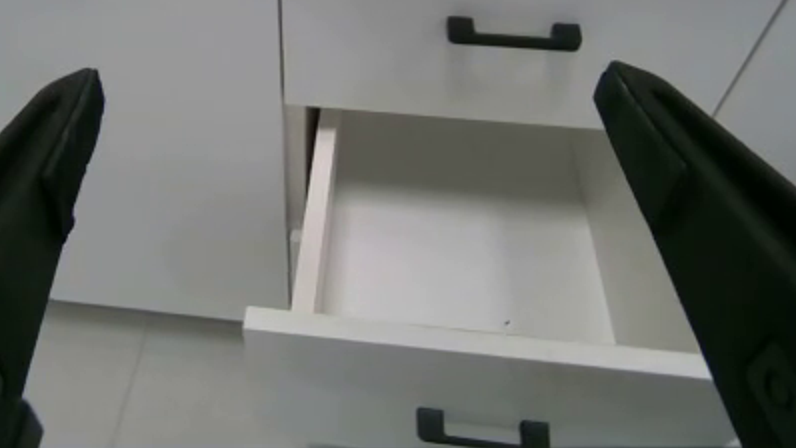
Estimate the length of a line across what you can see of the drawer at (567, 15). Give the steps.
Real span ≈ 37.6 cm
Edges: (283, 0), (764, 26)
Span in pixels = √((764 - 283)² + (26 - 0)²) = 482 px
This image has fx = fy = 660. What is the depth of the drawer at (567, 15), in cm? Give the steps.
Depth = focal length · real span / span in pixels = 660 · 37.6 / 482 = 51.5 cm
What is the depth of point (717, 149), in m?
0.103
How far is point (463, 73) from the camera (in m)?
0.566
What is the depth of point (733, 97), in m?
0.554
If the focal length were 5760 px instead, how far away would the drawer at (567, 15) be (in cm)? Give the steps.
Depth = focal length · real span / span in pixels = 5760 · 37.6 / 482 = 449.3 cm
